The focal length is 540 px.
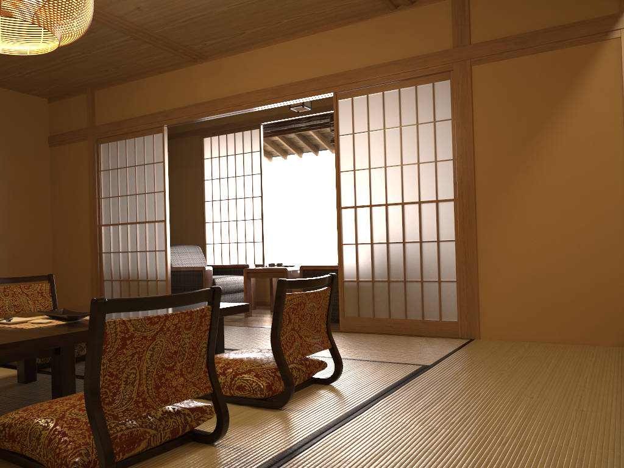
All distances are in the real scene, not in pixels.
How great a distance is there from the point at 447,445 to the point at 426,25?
10.5 feet

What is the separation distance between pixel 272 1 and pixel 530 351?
3014mm

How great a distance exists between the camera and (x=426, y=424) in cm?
201

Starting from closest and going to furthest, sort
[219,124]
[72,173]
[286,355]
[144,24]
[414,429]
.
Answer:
[414,429] < [286,355] < [144,24] < [72,173] < [219,124]

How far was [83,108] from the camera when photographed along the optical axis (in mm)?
5940

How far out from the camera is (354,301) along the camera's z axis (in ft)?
21.9

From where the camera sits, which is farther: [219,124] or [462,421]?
[219,124]

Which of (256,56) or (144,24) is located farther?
(256,56)

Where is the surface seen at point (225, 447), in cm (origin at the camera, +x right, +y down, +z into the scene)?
(-29, 69, 183)

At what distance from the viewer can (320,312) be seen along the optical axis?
99.8 inches

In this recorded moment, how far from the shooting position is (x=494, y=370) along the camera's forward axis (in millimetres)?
2854

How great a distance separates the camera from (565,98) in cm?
353

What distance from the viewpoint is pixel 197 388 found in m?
1.78

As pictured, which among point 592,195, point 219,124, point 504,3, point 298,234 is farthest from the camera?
point 298,234

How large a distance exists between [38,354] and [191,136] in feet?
18.3

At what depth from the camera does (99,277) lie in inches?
229

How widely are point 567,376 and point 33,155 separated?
5796mm

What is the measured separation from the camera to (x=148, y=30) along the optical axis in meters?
4.41

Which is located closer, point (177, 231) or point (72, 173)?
point (72, 173)

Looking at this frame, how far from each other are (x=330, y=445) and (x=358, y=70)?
3.20m

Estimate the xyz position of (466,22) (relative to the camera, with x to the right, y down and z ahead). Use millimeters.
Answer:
(1099, -1584, 3845)

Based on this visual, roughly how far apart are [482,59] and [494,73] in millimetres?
137

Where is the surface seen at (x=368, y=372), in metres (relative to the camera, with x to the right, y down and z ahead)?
(0.30, 0.68, 2.88)
